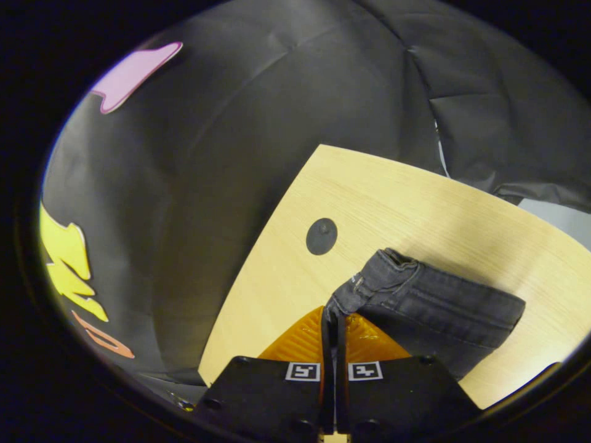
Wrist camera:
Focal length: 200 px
Distance of the spot at 471,118 from the lens?
It's roughly 35cm from the lens.
What's the range from the camera to the spot at 389,363?
Somewhere near 6cm.
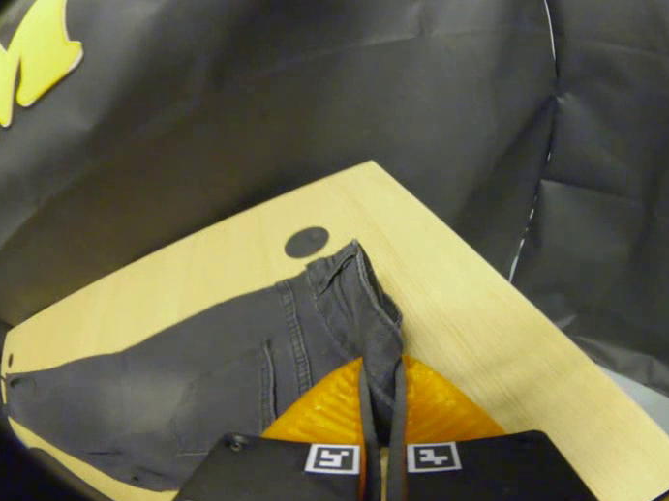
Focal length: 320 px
Distance of the spot at 421,198 from the lens?
It's roughly 55cm from the lens.
What's the range from the camera to the spot at 397,215?
Somewhere near 35cm.
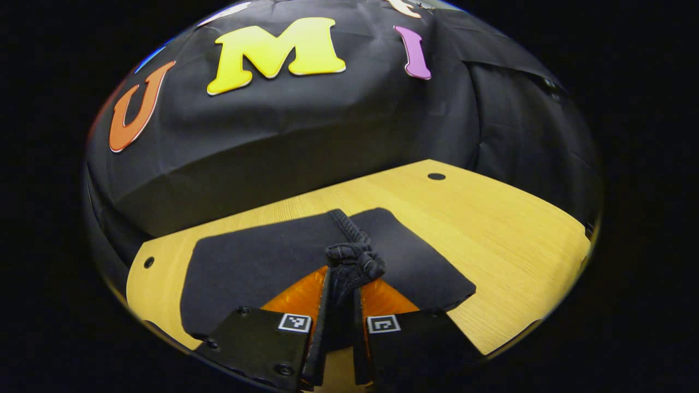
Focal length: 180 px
Distance of the spot at 326,73 from the lens?
It's roughly 28cm from the lens.
What's the range from the camera to the spot at 434,143?
Somewhere near 52cm.
